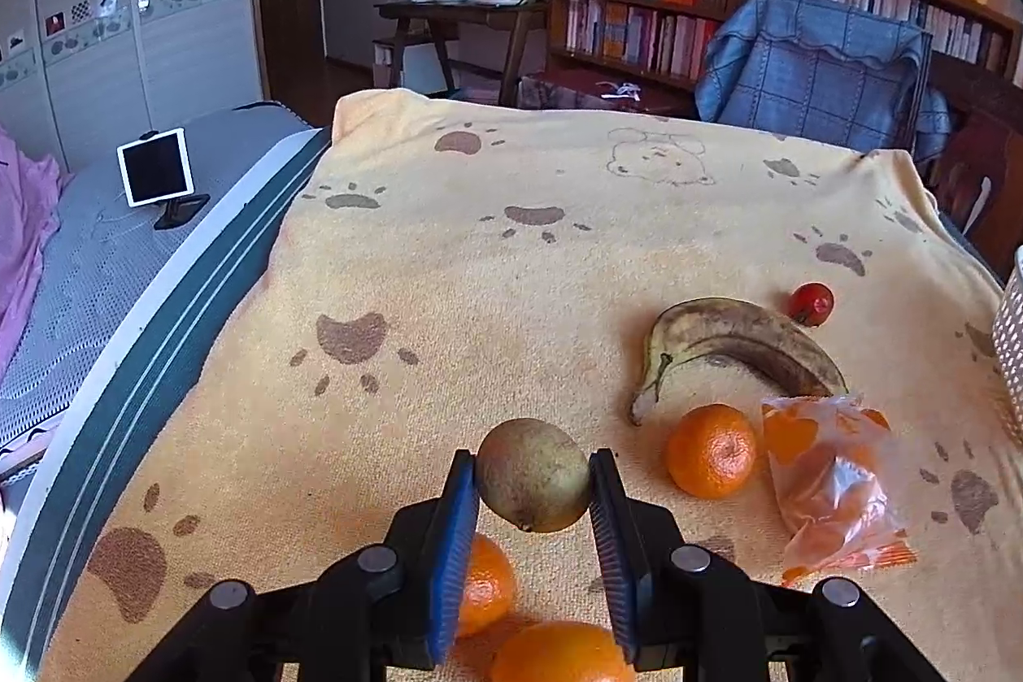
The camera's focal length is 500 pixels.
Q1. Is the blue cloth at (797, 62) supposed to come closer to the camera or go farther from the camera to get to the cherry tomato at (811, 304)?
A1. Closer.

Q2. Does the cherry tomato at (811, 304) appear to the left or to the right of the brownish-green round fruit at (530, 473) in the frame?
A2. Right.

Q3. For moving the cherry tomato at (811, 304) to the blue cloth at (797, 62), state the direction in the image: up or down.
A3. Up.

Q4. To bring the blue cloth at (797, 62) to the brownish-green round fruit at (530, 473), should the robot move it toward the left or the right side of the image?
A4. Left.

